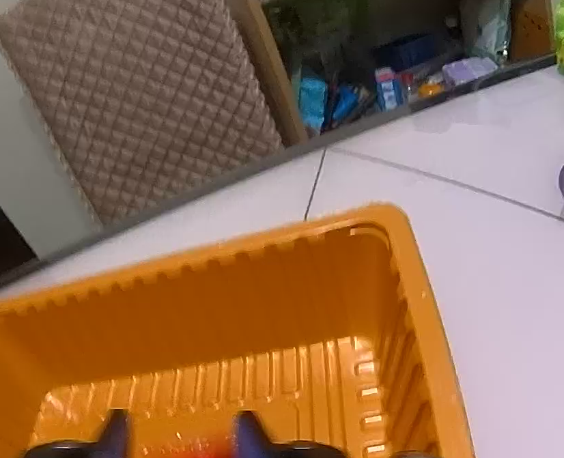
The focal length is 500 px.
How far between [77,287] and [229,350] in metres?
0.096

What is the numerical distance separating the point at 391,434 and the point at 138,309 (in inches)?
6.01

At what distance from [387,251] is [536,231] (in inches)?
5.23

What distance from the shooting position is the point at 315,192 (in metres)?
0.398

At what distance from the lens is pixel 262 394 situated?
265 mm

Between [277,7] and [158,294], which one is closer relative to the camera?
[158,294]

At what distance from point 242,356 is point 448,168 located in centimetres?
21.2

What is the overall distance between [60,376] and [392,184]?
0.897ft

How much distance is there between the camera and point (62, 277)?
412mm

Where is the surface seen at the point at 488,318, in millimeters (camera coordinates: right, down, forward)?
(117, 45, 265)

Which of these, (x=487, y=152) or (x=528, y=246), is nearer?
(x=528, y=246)

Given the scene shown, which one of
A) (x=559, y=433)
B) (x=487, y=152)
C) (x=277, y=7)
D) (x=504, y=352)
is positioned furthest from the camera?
(x=277, y=7)

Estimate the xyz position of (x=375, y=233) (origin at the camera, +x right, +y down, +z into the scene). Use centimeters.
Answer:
(4.5, 0.1, 24.6)

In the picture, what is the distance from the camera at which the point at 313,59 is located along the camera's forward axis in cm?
112.7

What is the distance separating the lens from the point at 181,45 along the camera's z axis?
91.0 centimetres

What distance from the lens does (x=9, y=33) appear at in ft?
2.679

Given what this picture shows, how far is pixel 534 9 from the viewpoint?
90.6cm

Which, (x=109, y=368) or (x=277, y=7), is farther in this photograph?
(x=277, y=7)

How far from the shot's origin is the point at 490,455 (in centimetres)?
20.6

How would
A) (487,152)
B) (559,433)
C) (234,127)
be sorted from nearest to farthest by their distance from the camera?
(559,433) < (487,152) < (234,127)

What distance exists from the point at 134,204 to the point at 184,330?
0.813 m

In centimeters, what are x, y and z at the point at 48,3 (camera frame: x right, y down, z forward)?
(-40.8, -43.8, 81.8)

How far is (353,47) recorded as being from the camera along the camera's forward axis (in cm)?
117.6
